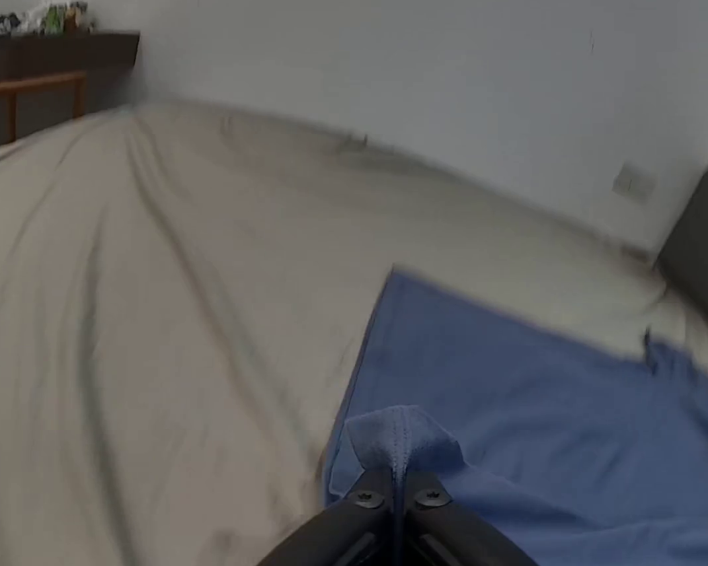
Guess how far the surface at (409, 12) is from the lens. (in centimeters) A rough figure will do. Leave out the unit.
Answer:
102
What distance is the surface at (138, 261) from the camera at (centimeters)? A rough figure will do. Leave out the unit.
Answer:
39
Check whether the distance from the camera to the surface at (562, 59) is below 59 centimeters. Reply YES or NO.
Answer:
NO
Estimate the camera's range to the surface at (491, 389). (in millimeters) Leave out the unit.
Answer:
359
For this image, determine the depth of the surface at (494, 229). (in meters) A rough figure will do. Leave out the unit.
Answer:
0.85
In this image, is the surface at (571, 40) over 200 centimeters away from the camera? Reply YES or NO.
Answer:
NO
